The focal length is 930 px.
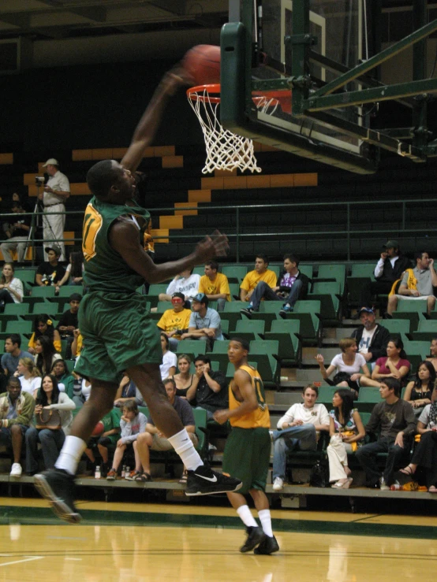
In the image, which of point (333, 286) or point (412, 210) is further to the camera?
point (412, 210)

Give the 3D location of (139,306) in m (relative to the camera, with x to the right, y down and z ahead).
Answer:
(-0.42, 0.08, 4.92)

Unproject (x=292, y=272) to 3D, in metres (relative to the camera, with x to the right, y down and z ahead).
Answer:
(1.07, -0.26, 13.52)

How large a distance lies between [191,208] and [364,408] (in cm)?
582

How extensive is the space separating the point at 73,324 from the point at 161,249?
4.10 m

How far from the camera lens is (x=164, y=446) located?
10977mm

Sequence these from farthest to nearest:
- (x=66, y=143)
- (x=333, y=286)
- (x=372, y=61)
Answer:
(x=66, y=143) > (x=333, y=286) > (x=372, y=61)

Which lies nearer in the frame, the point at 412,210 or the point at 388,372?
the point at 388,372

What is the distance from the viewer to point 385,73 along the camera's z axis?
10.7 metres

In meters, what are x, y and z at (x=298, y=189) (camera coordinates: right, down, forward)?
(1.56, -1.99, 18.20)

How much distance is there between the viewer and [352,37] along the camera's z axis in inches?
253

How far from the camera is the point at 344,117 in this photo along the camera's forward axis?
6.20 m

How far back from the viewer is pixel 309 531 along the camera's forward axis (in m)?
8.85

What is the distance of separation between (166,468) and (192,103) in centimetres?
440

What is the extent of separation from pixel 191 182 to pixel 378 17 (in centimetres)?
1274

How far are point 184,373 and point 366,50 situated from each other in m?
5.76

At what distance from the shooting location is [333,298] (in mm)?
13094

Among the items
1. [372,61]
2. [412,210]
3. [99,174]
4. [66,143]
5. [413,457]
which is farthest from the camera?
[66,143]

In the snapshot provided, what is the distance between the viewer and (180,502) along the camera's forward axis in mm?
11062

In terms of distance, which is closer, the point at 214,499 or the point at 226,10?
the point at 214,499

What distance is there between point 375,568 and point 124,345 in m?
3.11

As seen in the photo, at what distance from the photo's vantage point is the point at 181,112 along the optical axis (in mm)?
19859

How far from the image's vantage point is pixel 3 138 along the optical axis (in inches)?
838
